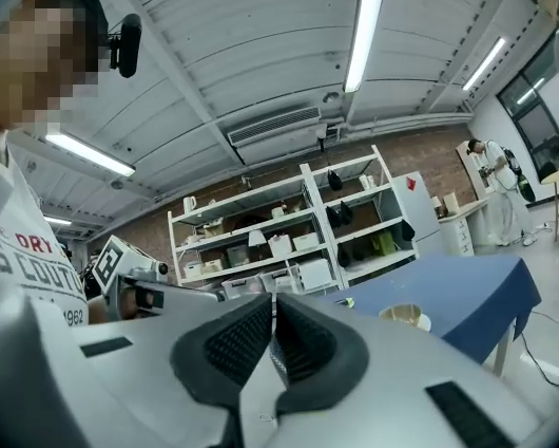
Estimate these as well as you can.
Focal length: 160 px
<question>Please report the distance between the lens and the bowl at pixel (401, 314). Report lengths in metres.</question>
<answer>0.35 meters.</answer>
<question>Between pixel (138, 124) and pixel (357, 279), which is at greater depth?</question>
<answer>Pixel (357, 279).</answer>
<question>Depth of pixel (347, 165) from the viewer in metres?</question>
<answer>1.77 meters.</answer>
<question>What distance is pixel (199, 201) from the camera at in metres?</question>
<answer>2.59 meters.</answer>
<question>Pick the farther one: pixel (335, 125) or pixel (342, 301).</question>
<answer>Pixel (335, 125).</answer>
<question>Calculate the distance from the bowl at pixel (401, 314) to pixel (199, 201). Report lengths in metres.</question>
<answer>2.90 meters.</answer>
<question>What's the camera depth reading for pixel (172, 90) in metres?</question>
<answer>1.11 meters.</answer>
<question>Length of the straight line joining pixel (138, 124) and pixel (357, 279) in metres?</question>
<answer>3.43 meters.</answer>
